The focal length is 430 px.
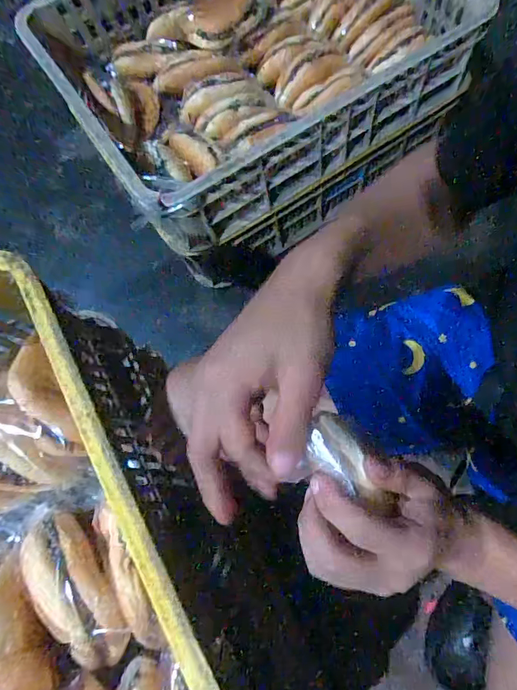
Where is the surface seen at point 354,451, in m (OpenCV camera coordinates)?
(0.056, 0.058, 0.228)

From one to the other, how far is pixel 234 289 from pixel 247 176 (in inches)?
10.43

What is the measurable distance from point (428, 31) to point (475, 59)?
0.094 meters

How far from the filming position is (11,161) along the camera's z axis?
2.274 ft

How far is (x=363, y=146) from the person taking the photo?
26.43 inches

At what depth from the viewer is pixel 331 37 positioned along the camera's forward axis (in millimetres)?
719

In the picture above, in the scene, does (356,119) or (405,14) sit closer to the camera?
(356,119)

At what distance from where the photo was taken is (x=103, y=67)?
27.49 inches

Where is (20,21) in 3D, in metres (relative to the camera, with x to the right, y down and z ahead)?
(-0.303, -0.438, 0.647)

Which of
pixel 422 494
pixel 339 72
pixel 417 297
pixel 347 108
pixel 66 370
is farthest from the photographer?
pixel 339 72

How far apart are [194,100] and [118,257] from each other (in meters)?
0.279

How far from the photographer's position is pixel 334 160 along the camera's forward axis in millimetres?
665

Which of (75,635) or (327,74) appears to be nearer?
(75,635)

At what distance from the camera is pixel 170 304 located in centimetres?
81.7

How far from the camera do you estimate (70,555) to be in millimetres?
396

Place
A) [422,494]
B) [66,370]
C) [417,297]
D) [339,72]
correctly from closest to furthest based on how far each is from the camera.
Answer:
[422,494] < [66,370] < [417,297] < [339,72]

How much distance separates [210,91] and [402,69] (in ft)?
0.957

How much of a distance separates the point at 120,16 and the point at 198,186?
0.386 metres

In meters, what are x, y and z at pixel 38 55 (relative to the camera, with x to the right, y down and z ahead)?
(-0.280, -0.394, 0.646)

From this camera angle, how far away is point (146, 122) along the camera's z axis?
0.704m

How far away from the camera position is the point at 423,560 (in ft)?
0.691

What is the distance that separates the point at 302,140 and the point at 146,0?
1.233ft
